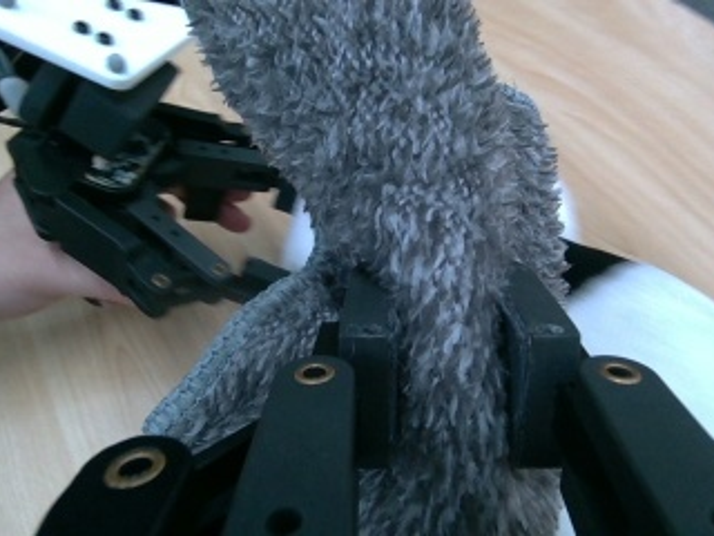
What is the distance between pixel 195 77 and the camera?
1.330 feet

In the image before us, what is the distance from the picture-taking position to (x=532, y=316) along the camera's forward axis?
80mm

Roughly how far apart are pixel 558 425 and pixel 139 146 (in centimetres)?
19.3

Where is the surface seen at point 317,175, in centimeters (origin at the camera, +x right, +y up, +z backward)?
(-0.8, 2.0, -10.4)

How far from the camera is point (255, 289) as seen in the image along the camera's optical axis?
0.672 ft

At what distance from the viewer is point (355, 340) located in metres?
0.079

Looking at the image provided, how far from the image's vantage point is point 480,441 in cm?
8.1

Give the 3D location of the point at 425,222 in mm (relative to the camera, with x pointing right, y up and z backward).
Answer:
(13, 9, -91)

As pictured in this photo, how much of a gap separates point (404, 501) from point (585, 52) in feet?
1.215

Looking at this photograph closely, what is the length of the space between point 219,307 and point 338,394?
0.253 m

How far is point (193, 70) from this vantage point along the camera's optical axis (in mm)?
409

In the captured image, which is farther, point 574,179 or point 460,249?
point 574,179

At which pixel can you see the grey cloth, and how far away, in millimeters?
[396,168], 94 millimeters

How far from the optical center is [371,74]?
0.095 m

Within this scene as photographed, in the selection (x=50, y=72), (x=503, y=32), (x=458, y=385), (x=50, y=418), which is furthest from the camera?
(x=503, y=32)

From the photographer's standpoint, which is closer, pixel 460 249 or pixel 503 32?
pixel 460 249

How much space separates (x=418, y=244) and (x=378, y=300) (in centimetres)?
1.3

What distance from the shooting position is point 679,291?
256 mm
